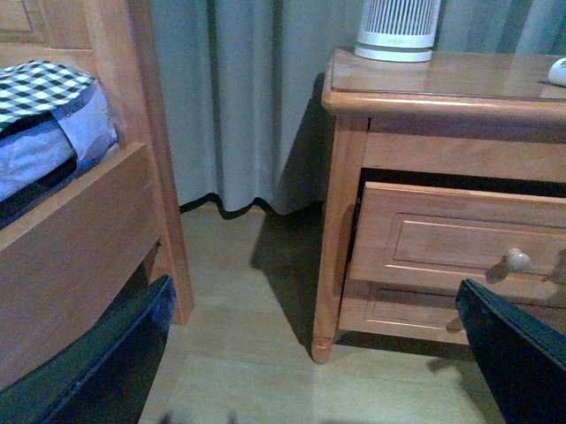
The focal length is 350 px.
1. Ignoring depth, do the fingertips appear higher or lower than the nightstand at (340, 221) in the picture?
lower
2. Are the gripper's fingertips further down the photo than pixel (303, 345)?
no
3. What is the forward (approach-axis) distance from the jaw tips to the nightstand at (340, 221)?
30.3 cm
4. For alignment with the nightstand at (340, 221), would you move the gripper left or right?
right
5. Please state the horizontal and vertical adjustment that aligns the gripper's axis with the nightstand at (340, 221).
6.5 cm to the right, then 15.7 cm down
